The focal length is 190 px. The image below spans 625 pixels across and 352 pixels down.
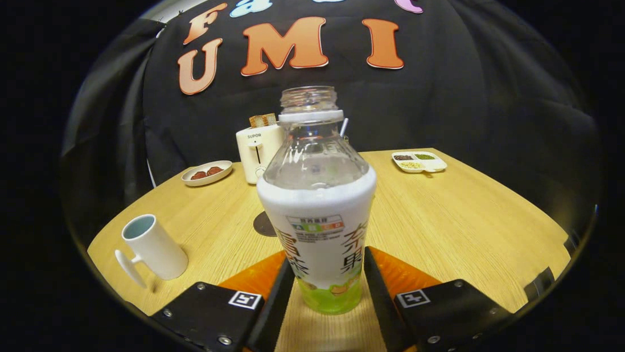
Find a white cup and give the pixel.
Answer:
[155, 246]

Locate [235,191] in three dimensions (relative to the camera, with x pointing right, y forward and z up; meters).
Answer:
(-0.198, 0.453, -0.046)

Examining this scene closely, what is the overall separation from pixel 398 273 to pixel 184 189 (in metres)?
0.624

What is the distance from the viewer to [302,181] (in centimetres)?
8.0

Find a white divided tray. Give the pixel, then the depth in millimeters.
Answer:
[419,161], 476 millimeters

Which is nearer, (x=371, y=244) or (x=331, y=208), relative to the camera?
(x=331, y=208)

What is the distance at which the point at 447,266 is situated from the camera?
0.513ft

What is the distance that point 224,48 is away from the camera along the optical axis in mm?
578

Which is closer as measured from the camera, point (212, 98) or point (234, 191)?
point (234, 191)

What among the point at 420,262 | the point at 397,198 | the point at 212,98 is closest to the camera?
the point at 420,262

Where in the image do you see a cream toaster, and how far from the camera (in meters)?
(258,152), 0.428 meters

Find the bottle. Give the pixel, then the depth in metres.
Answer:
(320, 217), 0.079 metres

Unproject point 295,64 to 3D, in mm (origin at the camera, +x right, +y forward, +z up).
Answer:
(-76, 585, 483)

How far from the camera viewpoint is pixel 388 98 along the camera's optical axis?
60.8 centimetres

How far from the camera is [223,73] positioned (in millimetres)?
634

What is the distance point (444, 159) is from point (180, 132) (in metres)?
1.202

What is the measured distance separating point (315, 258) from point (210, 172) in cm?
59.5

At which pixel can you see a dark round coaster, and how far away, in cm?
[264, 224], 30.5 cm

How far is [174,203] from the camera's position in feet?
1.357

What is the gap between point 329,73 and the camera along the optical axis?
1.937 feet

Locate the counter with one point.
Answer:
[463, 223]

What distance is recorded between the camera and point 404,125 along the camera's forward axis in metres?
0.647

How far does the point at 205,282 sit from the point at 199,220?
0.608 feet
